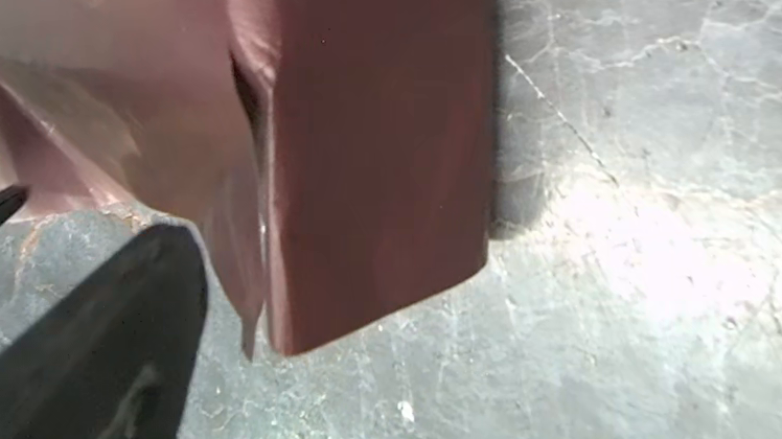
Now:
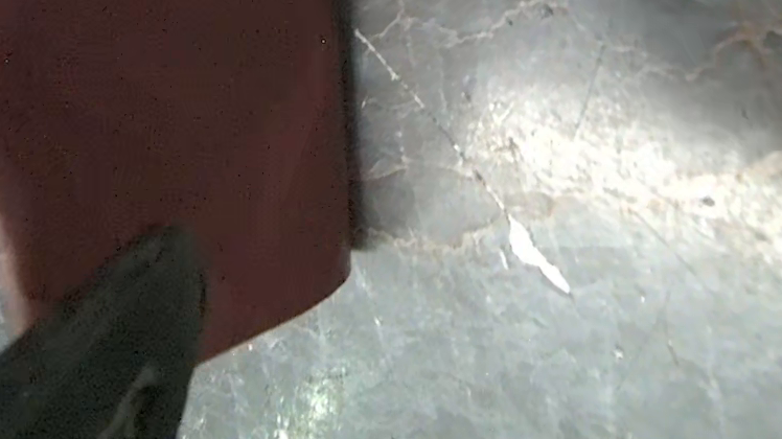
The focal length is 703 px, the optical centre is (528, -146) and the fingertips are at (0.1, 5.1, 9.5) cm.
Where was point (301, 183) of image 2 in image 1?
[459, 181]
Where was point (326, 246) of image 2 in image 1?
[473, 236]
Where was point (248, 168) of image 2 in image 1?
[433, 161]
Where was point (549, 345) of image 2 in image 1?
[669, 319]
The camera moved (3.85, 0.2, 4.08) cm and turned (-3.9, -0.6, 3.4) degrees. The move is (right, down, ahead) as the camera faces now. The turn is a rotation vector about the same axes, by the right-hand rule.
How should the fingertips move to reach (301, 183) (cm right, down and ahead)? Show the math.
Match in image 1: (459, 181)
Lens distortion: small
With the camera's turn undone = (459, 181) rotated by (3.9, 0.6, -3.4) degrees = (486, 127)
Parallax in x = 486 - 301 = 185 px
Pixels from centre = 486 - 528 = -42 px
Depth = (focal length * move right - pixels from centre * move ahead) / parallax = (703 * 3.85 - (-42) * 4.08) / 185 = (2706.55 - (-171.36)) / 185 = 2877.91 / 185 = 15.6 cm
Right of the camera: about -5.0 cm
Down from the camera: about 6.8 cm
From the fingertips = (right, down, depth) - fingertips = (-5.0, 6.8, 15.6) - (0.1, 5.1, 9.5) = (-5.1, 1.7, 6.1) cm
Would the fingertips close on that exact spot? no
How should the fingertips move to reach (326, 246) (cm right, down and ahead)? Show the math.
Match in image 1: (473, 236)
Lens distortion: small
With the camera's turn undone = (473, 236) rotated by (3.9, 0.6, -3.4) degrees = (503, 178)
Parallax in x = 503 - 326 = 177 px
Pixels from centre = 503 - 528 = -25 px
Depth = (focal length * move right - pixels from centre * move ahead) / parallax = (703 * 3.85 - (-25) * 4.08) / 177 = (2706.55 - (-102)) / 177 = 2808.55 / 177 = 15.9 cm
Right of the camera: about -4.6 cm
Down from the camera: about 8.3 cm
From the fingertips = (right, down, depth) - fingertips = (-4.6, 8.3, 15.9) - (0.1, 5.1, 9.5) = (-4.7, 3.2, 6.4) cm
Would the fingertips close on that exact spot? no
